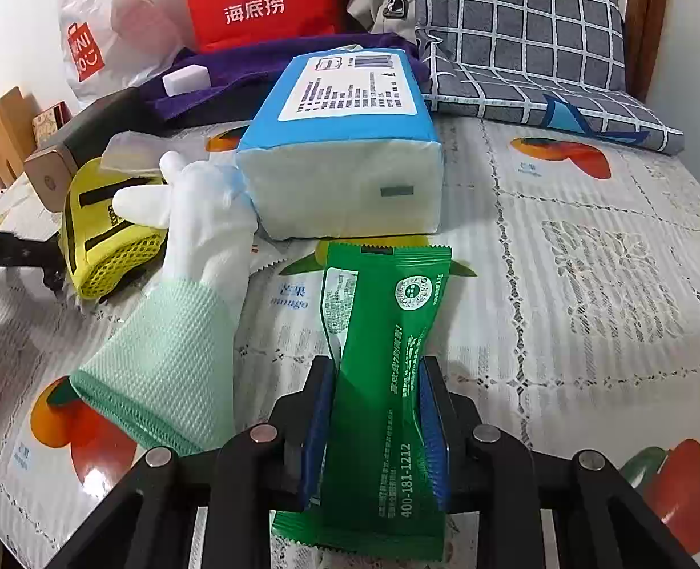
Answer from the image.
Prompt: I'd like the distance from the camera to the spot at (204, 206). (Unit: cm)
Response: Approximately 13.9 cm

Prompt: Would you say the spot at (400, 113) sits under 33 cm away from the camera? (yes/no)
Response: Yes

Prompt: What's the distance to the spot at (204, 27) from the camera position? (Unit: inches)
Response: Approximately 15.7 in

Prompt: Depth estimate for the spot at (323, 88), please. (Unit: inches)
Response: Approximately 6.7 in

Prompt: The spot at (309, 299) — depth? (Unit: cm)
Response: Approximately 15.1 cm

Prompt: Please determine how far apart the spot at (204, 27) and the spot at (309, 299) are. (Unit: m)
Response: Approximately 0.514 m

